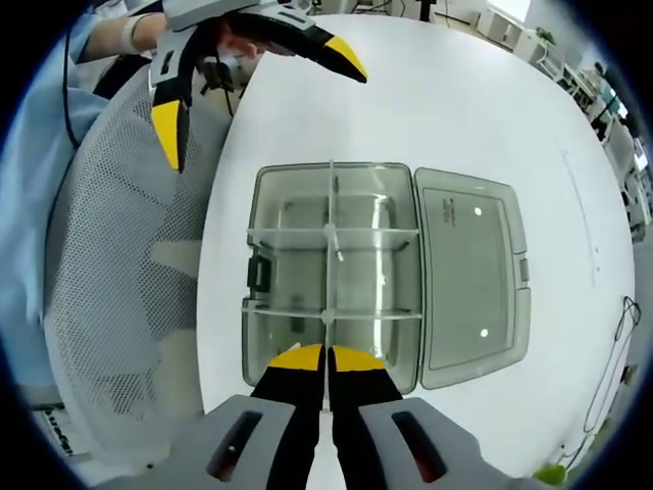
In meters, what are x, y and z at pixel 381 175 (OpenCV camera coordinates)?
(0.040, -0.055, 0.149)

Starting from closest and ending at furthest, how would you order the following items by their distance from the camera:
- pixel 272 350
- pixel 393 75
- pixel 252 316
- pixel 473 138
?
pixel 252 316 → pixel 272 350 → pixel 473 138 → pixel 393 75

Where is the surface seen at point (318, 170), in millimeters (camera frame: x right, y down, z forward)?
(-6, -59, 153)

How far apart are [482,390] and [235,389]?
0.240 metres

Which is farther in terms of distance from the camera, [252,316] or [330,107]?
[330,107]

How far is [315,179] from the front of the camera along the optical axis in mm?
163

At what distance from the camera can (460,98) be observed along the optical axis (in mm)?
211

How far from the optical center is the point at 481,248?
14.3 centimetres

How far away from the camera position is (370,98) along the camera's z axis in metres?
0.218

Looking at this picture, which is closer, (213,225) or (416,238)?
(416,238)

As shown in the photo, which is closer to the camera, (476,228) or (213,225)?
(476,228)

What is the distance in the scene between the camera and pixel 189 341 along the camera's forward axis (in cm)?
20.3

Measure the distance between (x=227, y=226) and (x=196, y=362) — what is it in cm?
16.9

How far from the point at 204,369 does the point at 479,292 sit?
258mm

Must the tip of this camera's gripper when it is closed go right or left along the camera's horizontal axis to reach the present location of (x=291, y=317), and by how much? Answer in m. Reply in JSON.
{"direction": "left", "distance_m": 0.034}

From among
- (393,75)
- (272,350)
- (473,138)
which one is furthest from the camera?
(393,75)

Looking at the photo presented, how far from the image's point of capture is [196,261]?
0.233 meters

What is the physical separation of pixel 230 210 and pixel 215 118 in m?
0.142

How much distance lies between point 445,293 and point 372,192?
10.2 cm

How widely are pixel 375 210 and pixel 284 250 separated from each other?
86 mm

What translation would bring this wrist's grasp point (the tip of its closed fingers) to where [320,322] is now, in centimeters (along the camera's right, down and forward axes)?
(-0.9, -0.4, 4.3)

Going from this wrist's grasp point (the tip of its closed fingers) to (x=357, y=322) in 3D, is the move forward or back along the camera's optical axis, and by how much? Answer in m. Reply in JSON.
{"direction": "forward", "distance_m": 0.040}

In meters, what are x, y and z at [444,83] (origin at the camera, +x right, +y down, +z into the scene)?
(0.180, -0.256, 0.220)

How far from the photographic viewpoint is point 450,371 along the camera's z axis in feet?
0.395

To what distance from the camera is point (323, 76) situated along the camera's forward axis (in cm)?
23.8

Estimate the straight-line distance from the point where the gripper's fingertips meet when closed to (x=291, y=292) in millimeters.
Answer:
67

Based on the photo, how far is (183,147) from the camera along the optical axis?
9.9cm
